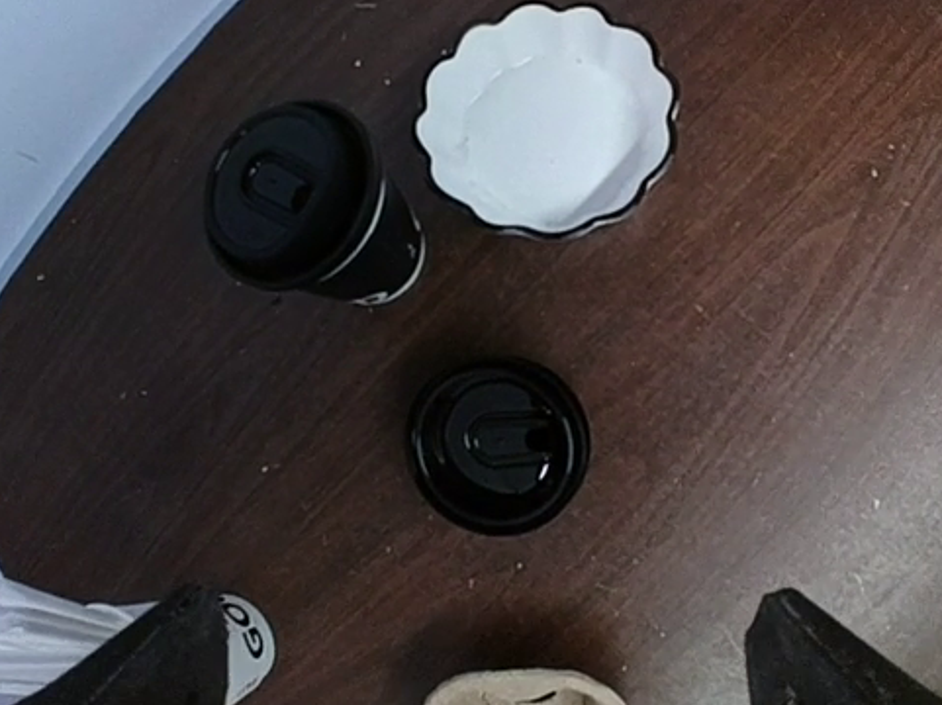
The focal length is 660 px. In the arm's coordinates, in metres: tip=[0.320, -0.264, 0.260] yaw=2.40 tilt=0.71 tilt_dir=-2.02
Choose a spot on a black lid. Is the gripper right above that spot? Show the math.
Black lid: at (500, 431)
Going straight down, the gripper lands at: (603, 513)
Error right in the picture ≈ -0.048 m
Error up in the picture ≈ 0.042 m
Picture right, in the arm's axes = (cos(yaw), sin(yaw)) = (cos(2.40), sin(2.40)) = (-0.737, 0.675)
Picture up, in the arm's axes = (-sin(yaw), cos(yaw)) = (-0.675, -0.737)
Move = error right * picture right + error up * picture up = -0.048 * (-0.737, 0.675) + 0.042 * (-0.675, -0.737) = (0.007, -0.063) m
New position = tip + move = (0.320, -0.264) + (0.007, -0.063) = (0.327, -0.327) m
Distance to move = sqrt(0.007^2 + (-0.063)^2) = 0.063 m
Lined up (within 0.02 m)? 0.063 >= 0.02, so no
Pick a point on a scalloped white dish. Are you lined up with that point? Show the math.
Scalloped white dish: at (545, 126)
Going straight down, the gripper lands at: (603, 513)
Error right in the picture ≈ -0.024 m
Error up in the picture ≈ 0.211 m
Picture right, in the arm's axes = (cos(yaw), sin(yaw)) = (cos(2.40), sin(2.40)) = (-0.737, 0.675)
Picture up, in the arm's axes = (-sin(yaw), cos(yaw)) = (-0.675, -0.737)
Move = error right * picture right + error up * picture up = -0.024 * (-0.737, 0.675) + 0.211 * (-0.675, -0.737) = (-0.125, -0.172) m
New position = tip + move = (0.320, -0.264) + (-0.125, -0.172) = (0.195, -0.436) m
Distance to move = sqrt((-0.125)^2 + (-0.172)^2) = 0.213 m
Lined up (within 0.02 m)? 0.213 >= 0.02, so no
